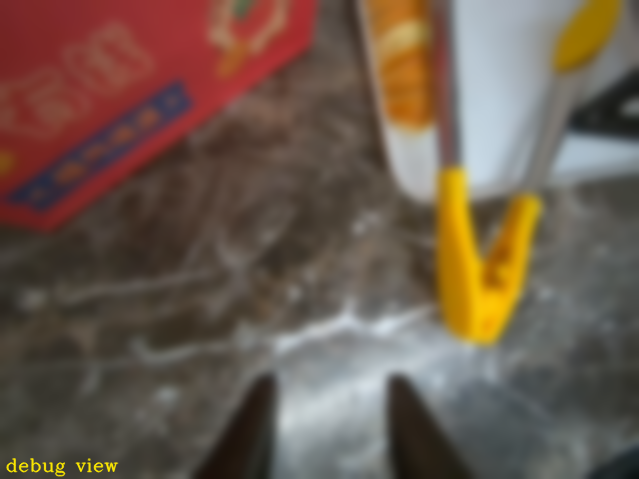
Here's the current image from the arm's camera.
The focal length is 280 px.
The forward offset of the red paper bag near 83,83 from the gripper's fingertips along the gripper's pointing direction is 65 millimetres.
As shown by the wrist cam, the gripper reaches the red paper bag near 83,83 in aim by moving up.
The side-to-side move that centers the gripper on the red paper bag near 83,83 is 101 millimetres left.
